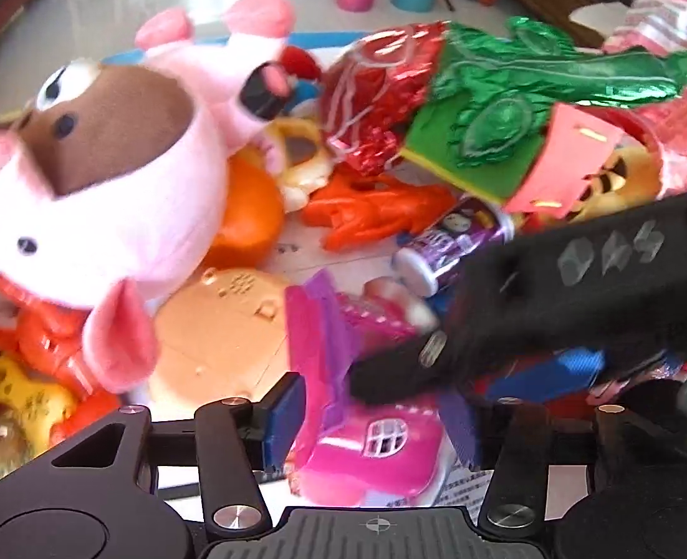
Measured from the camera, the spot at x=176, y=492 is 23.6cm away.
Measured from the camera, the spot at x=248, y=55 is 25.1cm away.
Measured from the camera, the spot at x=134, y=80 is 18.0cm away.
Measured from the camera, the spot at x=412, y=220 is 34.1cm away.
